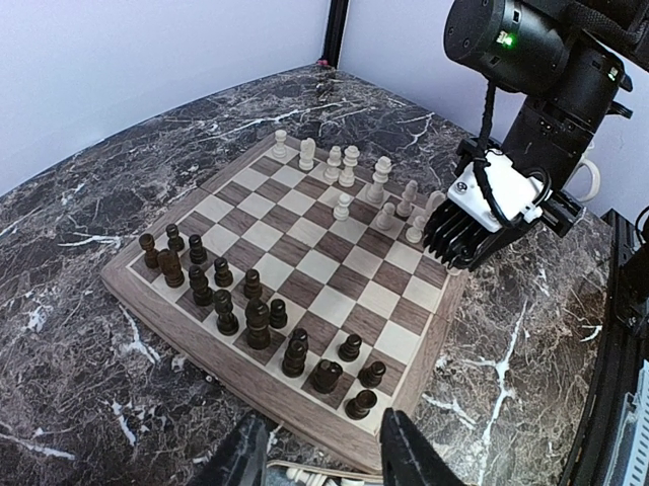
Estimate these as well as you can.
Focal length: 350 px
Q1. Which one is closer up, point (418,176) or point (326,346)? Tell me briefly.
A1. The closer one is point (326,346).

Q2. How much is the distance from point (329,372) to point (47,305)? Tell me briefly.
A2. Somewhere around 278mm.

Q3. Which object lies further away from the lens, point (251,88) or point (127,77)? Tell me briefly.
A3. Point (251,88) is the farther one.

